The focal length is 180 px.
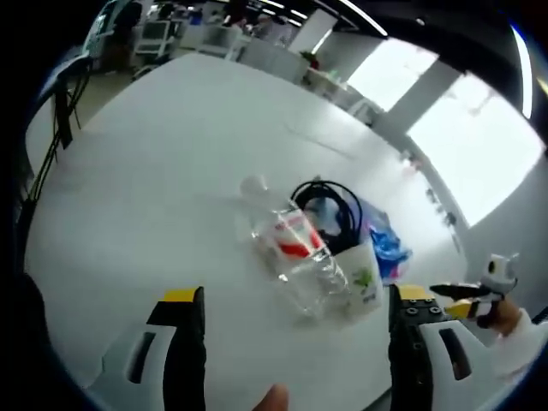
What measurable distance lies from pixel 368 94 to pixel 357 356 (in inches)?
162.20

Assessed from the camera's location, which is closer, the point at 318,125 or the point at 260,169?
the point at 260,169

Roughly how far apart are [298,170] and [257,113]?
0.201 m

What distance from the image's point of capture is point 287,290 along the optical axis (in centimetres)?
19.5

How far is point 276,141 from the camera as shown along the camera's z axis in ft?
1.186

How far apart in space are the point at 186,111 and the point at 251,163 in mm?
187

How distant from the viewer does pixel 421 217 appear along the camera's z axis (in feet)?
2.135

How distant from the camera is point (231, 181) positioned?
24.3 centimetres

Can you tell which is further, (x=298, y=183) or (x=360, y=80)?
(x=360, y=80)

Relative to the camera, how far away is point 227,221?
207 millimetres

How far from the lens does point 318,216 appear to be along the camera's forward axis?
27.8cm

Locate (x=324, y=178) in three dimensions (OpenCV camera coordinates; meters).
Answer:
(0.067, -0.067, 0.373)

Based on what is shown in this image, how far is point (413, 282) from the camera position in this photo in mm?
345

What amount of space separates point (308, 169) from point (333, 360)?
332 millimetres

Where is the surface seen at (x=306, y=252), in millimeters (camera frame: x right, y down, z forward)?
(13, 40, 171)

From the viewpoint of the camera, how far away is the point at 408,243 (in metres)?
0.433

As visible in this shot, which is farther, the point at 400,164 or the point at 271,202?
the point at 400,164

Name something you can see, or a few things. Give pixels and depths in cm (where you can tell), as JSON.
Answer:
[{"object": "clear bottle", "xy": [289, 253]}, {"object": "cup", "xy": [361, 282], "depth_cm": 18.7}]
